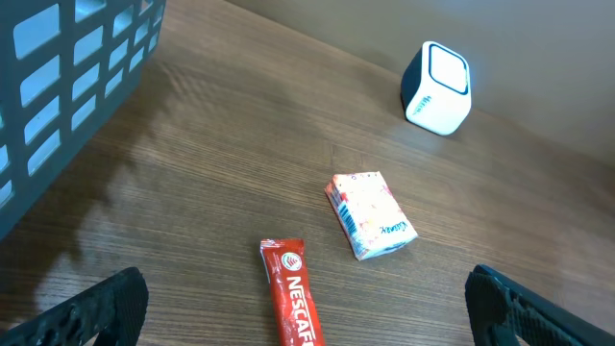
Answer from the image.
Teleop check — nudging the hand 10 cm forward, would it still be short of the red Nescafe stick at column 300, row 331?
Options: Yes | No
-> No
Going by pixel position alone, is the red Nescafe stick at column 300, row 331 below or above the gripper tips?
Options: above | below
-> below
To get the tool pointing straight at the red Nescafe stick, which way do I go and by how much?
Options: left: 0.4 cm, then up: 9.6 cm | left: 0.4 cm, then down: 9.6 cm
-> left: 0.4 cm, then down: 9.6 cm
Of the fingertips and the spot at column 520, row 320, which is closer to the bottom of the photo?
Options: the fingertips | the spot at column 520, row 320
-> the spot at column 520, row 320
